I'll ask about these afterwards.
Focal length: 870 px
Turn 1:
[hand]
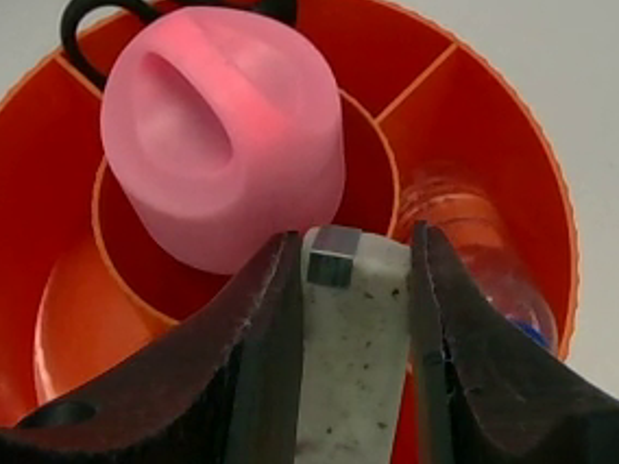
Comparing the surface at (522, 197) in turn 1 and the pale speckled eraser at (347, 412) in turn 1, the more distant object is the surface at (522, 197) in turn 1.
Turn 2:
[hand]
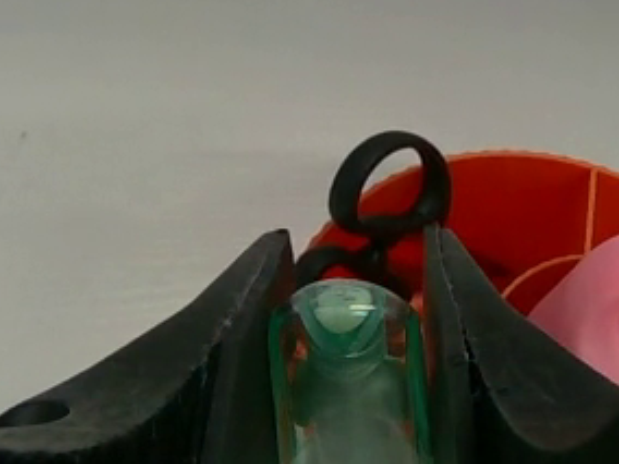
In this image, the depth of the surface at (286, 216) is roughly 0.320 meters.
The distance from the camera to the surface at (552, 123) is 0.359 meters.
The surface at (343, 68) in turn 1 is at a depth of 0.237 meters.
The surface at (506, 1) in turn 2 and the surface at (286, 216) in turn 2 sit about 0.159 meters from each other.
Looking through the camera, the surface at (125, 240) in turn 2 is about 0.306 meters away.
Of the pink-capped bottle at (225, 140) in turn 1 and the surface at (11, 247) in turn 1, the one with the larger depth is the surface at (11, 247) in turn 1.
